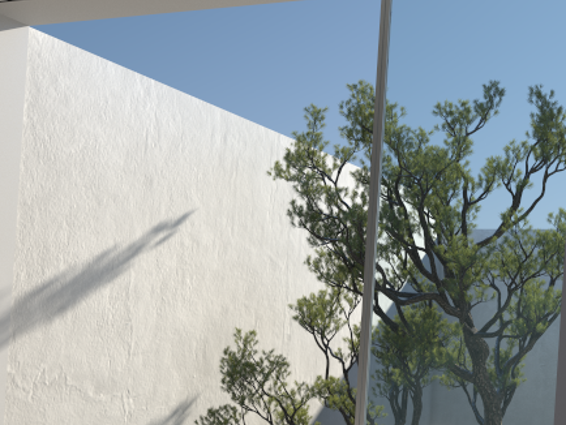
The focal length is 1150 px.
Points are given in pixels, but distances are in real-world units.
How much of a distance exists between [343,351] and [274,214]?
1.50 meters

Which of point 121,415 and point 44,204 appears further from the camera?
point 121,415

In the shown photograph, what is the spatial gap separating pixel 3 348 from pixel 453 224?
8.99ft

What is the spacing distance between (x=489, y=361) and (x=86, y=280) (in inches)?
119

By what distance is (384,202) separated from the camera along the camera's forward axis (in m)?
4.84

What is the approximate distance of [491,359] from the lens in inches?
177

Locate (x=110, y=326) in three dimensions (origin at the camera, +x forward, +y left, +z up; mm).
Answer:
(6960, 1016, -679)

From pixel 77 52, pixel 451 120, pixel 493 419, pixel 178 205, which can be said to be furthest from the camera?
pixel 178 205

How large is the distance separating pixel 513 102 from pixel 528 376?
1.09 m

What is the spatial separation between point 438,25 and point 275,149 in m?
3.80

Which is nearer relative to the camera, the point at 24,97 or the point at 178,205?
the point at 24,97

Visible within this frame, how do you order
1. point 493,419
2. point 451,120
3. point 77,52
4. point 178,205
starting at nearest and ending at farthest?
1. point 493,419
2. point 451,120
3. point 77,52
4. point 178,205

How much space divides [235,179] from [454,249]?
3.63m

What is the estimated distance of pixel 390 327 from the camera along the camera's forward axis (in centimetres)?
473

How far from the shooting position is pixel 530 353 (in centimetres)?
440

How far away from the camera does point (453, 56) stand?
188 inches

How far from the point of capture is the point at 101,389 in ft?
22.5

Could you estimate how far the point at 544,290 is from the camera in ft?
14.5

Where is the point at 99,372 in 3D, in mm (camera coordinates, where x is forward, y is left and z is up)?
(6866, 1070, -937)

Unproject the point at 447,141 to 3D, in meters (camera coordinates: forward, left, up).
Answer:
(4.73, -0.67, 0.29)

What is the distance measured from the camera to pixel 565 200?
4430 millimetres

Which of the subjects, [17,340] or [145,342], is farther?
[145,342]

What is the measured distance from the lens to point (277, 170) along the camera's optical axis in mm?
8120
